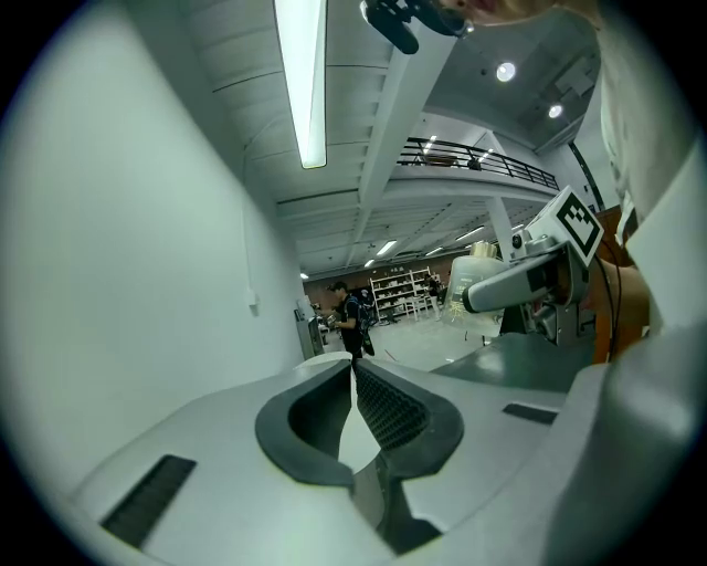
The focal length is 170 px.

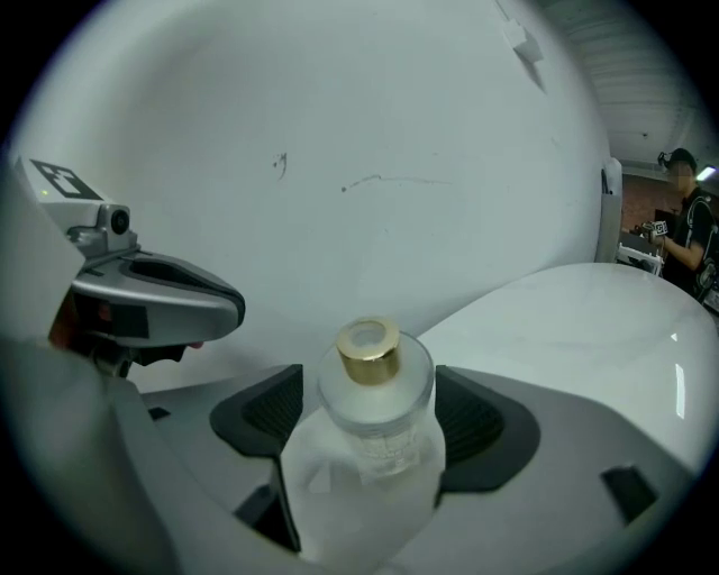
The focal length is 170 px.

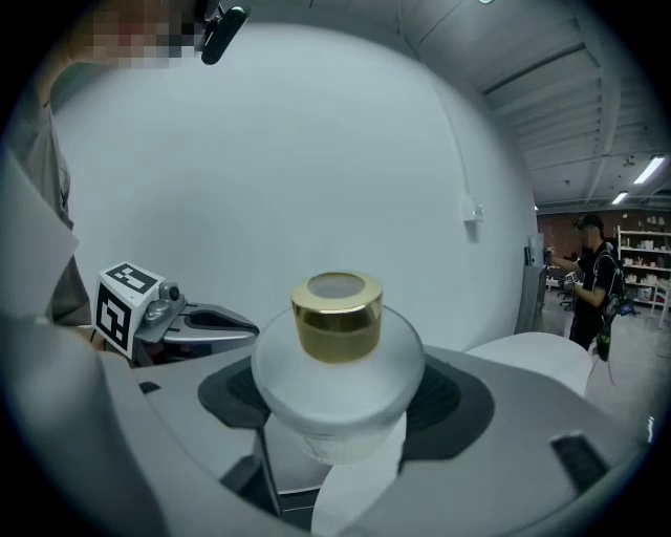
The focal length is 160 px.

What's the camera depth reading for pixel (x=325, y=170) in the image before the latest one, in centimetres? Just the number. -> 15
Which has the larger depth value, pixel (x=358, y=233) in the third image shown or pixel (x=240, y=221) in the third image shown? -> pixel (x=358, y=233) in the third image shown
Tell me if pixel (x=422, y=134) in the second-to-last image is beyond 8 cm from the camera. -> Yes.
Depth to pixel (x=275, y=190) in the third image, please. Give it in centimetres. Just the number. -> 30
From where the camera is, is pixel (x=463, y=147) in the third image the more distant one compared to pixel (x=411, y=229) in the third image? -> Yes.
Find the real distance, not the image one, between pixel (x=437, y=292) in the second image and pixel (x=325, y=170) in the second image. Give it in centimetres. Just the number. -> 22
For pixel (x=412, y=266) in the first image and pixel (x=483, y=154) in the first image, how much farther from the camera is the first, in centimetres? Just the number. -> 263
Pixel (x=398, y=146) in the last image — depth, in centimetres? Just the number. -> 38
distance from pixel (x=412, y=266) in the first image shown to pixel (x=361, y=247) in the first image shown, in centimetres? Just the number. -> 202
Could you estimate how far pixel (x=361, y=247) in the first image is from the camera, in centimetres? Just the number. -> 434
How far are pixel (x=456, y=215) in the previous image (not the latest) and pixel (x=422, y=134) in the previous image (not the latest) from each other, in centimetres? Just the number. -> 11
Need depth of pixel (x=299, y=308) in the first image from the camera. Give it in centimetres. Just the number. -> 222
